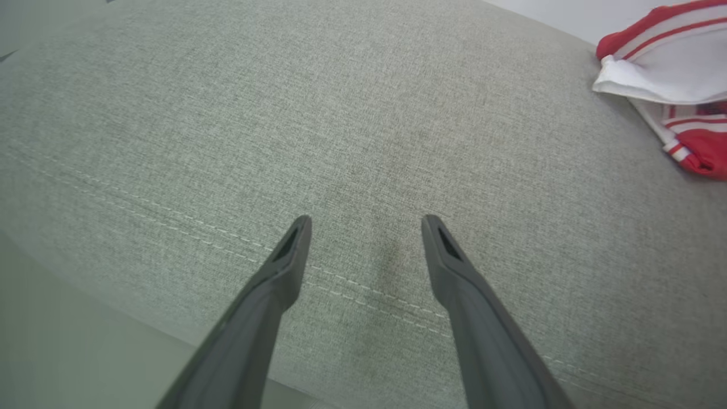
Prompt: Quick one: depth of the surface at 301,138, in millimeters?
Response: roughly 149 millimeters

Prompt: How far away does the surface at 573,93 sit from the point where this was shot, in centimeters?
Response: roughly 20.4 centimeters

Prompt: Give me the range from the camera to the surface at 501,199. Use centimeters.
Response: roughly 14.9 centimeters

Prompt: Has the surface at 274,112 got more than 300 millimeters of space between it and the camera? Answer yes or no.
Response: no

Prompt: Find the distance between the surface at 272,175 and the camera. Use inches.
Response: roughly 5.5 inches

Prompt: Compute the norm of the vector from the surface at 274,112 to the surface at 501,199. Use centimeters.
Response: roughly 13.6 centimeters

